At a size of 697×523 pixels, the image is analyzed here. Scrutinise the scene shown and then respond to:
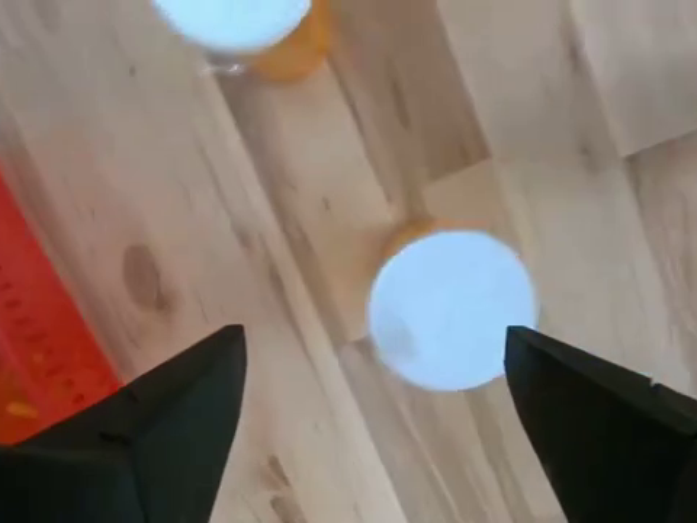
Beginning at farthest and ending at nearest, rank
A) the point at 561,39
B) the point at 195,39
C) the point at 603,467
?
1. the point at 561,39
2. the point at 195,39
3. the point at 603,467

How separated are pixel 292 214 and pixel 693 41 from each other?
6.25 inches

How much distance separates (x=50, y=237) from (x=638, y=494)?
8.74 inches

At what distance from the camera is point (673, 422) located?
0.208ft

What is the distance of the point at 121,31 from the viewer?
18.5cm

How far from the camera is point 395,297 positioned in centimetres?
12.5

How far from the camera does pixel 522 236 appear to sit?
0.186m

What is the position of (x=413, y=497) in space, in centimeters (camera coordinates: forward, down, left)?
(20.9, 10.5, -2.9)

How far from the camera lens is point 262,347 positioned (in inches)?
7.98

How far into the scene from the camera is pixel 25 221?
198mm

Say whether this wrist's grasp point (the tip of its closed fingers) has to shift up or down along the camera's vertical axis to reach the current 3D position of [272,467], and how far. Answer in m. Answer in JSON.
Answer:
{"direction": "down", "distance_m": 0.074}

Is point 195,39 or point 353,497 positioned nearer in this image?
point 195,39

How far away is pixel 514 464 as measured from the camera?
0.202 m

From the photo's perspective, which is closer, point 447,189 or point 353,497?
point 447,189

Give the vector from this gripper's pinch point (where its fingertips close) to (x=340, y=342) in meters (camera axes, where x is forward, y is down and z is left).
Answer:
(0.090, 0.015, 0.011)

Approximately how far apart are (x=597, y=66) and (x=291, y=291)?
145 millimetres

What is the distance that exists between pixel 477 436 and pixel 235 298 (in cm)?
11.9

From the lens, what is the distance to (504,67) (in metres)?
0.176

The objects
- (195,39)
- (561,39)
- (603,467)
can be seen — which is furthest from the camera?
(561,39)

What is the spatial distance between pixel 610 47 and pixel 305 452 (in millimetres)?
203

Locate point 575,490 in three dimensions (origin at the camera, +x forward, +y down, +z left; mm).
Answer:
(82, 40, -39)

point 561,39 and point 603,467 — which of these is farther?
point 561,39

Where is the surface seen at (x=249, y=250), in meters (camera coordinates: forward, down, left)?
(0.196, -0.005, 0.042)

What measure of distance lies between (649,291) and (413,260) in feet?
0.388

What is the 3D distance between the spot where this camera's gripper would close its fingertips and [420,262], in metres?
0.027

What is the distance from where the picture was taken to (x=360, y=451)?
0.207 metres

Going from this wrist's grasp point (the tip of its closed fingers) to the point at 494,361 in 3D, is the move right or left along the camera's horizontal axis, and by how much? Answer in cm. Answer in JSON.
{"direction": "right", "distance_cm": 3.2}
